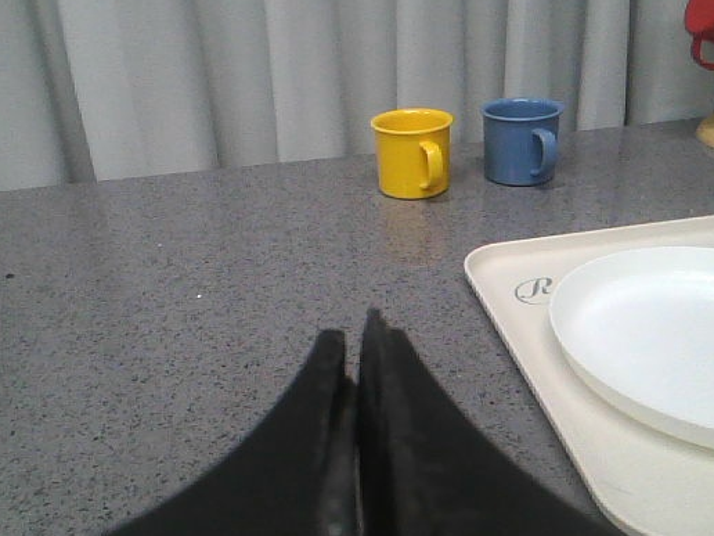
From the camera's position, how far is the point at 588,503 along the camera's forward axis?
0.305 meters

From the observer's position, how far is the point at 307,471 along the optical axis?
75 mm

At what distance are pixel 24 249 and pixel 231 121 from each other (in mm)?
253

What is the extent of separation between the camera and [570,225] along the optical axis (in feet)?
1.828

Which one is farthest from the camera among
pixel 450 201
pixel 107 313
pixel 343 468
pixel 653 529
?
pixel 450 201

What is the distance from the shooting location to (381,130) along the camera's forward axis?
1.996 feet

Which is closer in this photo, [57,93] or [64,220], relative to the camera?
[64,220]

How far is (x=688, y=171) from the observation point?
2.115ft

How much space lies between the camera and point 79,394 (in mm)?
400

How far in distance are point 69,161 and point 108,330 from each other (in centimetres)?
34.8

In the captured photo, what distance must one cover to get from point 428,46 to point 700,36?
0.869ft

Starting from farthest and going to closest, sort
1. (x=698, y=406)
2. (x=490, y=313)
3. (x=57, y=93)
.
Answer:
1. (x=57, y=93)
2. (x=490, y=313)
3. (x=698, y=406)

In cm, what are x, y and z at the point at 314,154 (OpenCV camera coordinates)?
(-4.7, -12.7, 75.0)

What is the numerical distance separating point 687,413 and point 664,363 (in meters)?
0.041

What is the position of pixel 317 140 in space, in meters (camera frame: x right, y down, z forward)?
(-0.044, -0.141, 0.743)

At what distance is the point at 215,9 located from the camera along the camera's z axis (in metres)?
0.679

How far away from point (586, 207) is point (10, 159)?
1.886ft

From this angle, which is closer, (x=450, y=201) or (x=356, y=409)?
(x=356, y=409)

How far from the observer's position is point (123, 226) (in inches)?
24.32

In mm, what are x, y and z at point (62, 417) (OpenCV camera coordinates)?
(-161, 81, 383)

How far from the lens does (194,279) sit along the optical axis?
0.518 metres

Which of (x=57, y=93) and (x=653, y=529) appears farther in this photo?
(x=57, y=93)

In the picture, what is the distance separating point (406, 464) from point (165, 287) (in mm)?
455
